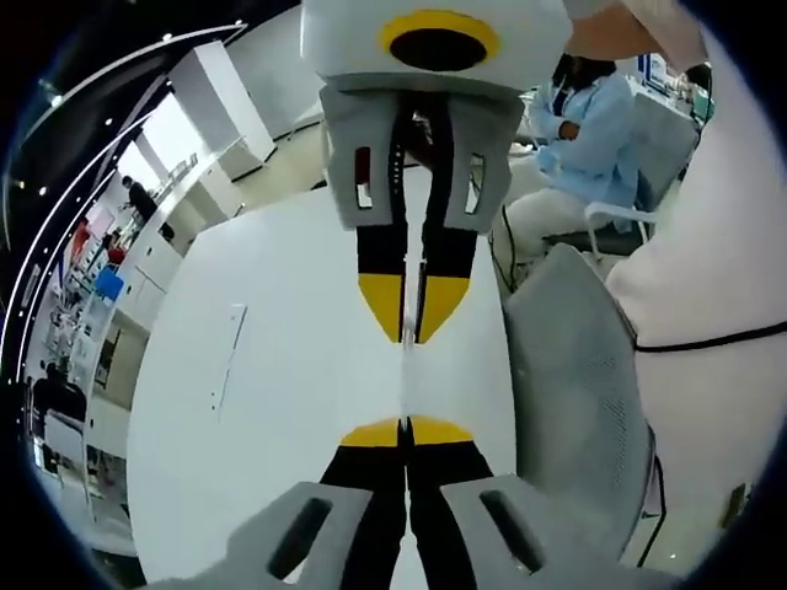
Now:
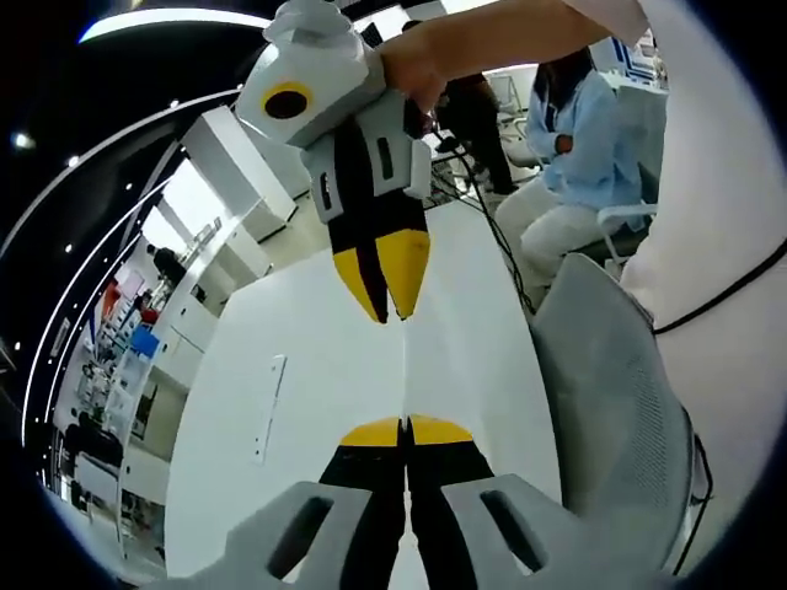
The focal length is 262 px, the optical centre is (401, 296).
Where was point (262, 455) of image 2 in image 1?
[218, 409]
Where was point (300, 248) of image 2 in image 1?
[275, 190]
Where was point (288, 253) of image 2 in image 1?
[261, 194]
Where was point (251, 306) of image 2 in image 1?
[218, 248]
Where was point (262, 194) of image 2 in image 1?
[242, 133]
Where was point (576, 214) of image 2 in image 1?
[564, 201]
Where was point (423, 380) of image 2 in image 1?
[387, 346]
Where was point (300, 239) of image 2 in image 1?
[276, 180]
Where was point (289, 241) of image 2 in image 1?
[264, 182]
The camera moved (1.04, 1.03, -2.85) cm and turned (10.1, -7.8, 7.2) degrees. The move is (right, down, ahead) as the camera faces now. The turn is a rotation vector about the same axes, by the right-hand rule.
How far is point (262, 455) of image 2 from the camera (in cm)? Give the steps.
Match in image 1: (218, 409)
Lens distortion: too large to triangulate
Depth ≈ 44.4 cm
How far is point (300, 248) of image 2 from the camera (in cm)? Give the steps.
Match in image 1: (275, 190)
Lens distortion: too large to triangulate
Depth ≈ 289.9 cm
